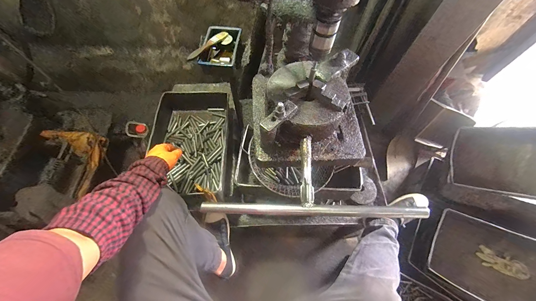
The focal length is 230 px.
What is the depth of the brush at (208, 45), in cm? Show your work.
Opposite edges: (186, 58), (227, 32)
True span across the line of sight ≈ 13.5 cm
Span in pixels = sqrt((227 - 186)^2 + (58 - 32)^2) = 49 px
Depth = focal length * true span / span in pixels = 230 * 13.5 / 49 = 63.4 cm
